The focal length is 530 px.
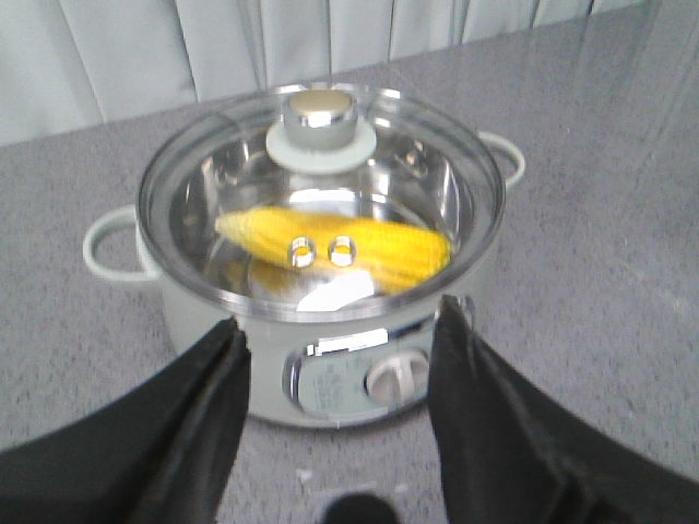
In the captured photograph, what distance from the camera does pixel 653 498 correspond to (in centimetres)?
6.2

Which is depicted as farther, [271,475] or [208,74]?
[208,74]

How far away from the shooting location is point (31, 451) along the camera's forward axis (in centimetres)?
6.7

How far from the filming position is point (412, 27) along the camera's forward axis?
0.773 metres

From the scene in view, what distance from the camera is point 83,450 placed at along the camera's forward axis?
6.8 centimetres

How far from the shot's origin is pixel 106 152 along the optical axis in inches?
24.18

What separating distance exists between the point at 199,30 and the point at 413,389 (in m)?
0.509

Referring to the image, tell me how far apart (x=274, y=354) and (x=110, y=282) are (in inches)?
4.20

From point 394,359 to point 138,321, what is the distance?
24.5 cm

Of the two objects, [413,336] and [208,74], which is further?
[208,74]

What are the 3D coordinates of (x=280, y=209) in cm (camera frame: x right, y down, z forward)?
(-5.4, -2.2, 40.7)

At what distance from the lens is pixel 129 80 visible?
637 mm

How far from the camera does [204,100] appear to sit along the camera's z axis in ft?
2.281

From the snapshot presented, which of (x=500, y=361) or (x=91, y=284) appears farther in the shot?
(x=91, y=284)

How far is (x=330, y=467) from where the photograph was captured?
0.352m

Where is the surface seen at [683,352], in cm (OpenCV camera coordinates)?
(25.7, 8.8, 41.7)

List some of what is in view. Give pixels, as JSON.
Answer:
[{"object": "glass lid", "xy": [323, 197]}]

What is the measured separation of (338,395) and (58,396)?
0.733 feet
